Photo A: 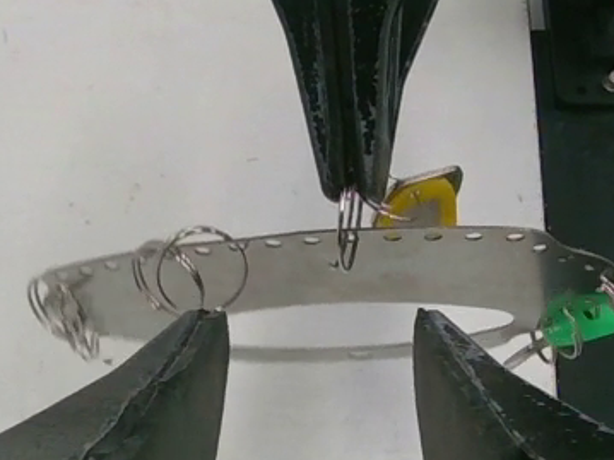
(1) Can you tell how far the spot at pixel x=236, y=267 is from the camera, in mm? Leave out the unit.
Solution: 195
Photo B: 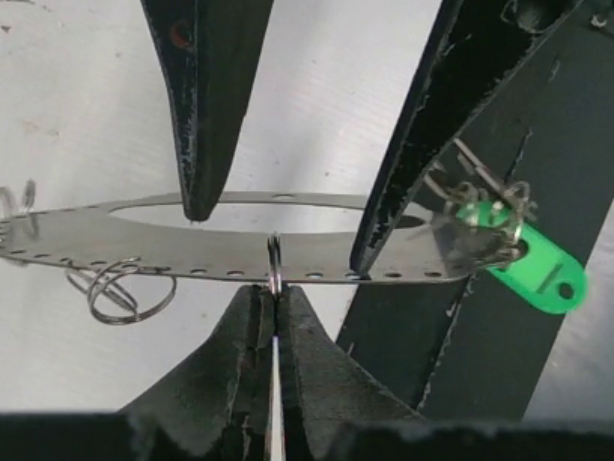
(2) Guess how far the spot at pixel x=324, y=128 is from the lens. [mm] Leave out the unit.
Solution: 372
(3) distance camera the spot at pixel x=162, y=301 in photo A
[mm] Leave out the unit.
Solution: 211
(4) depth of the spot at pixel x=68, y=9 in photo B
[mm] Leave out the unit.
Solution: 345
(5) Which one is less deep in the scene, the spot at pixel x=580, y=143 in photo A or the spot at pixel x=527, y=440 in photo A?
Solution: spot at pixel x=527, y=440 in photo A
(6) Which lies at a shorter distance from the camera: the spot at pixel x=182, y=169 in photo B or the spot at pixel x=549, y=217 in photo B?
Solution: spot at pixel x=182, y=169 in photo B
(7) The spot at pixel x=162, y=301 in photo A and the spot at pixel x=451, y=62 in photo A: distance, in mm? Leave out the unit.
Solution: 314
